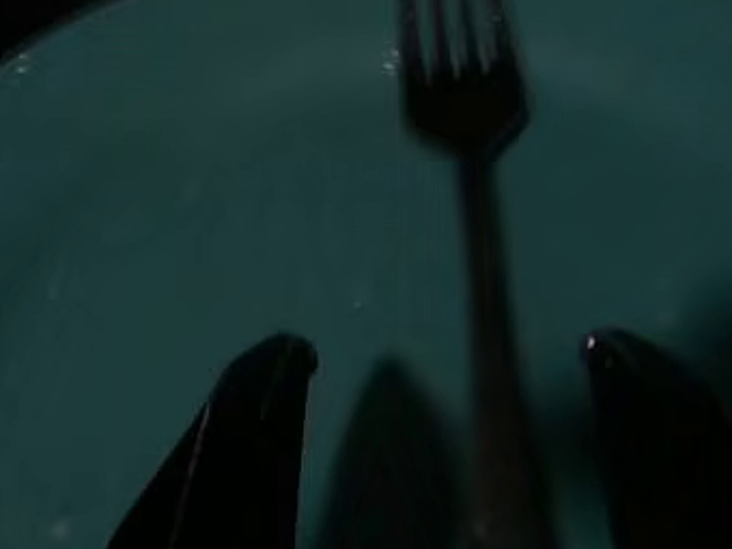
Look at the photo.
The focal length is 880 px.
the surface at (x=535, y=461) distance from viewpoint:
0.120 metres
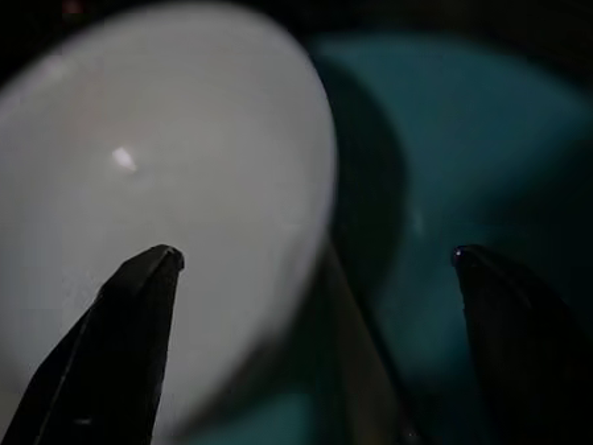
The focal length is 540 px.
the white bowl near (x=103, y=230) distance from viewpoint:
0.186 metres
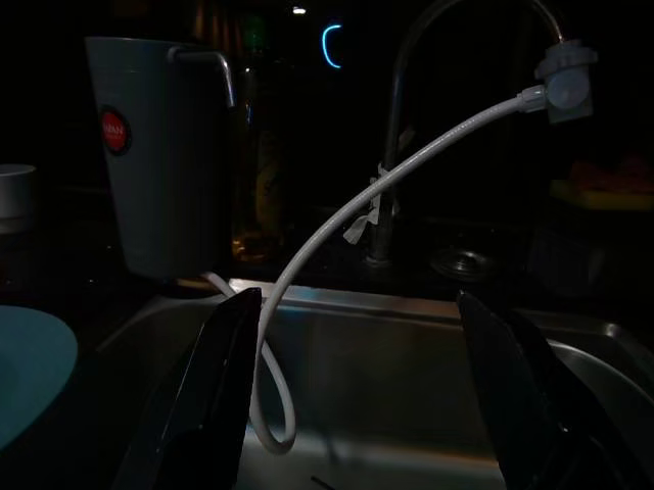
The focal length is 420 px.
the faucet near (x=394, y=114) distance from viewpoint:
0.432 metres
